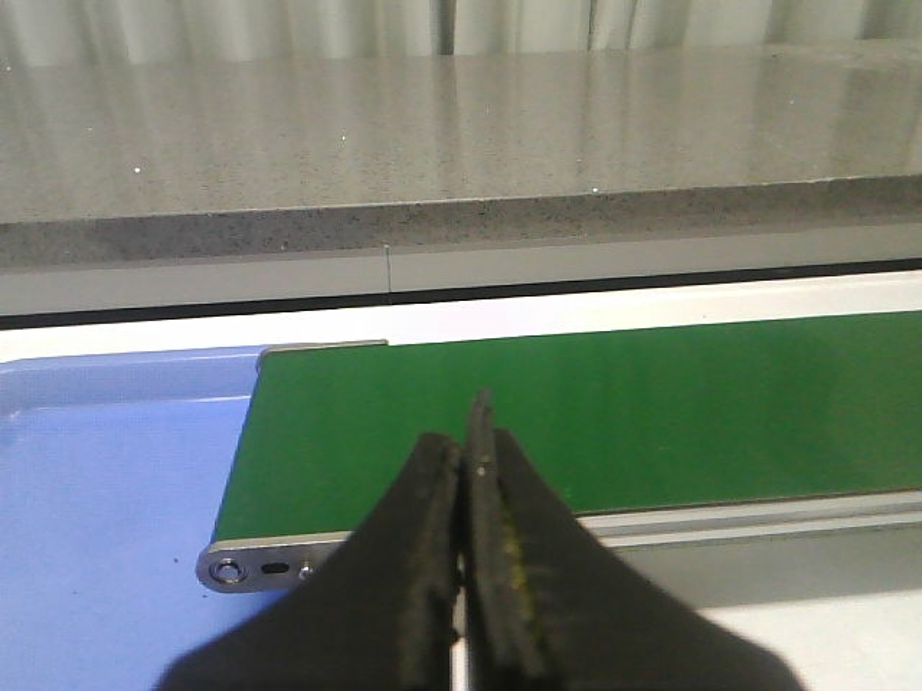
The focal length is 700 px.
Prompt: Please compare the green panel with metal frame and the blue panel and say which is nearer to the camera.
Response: green panel with metal frame

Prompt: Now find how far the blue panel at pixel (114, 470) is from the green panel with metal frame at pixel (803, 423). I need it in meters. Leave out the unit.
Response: 0.400

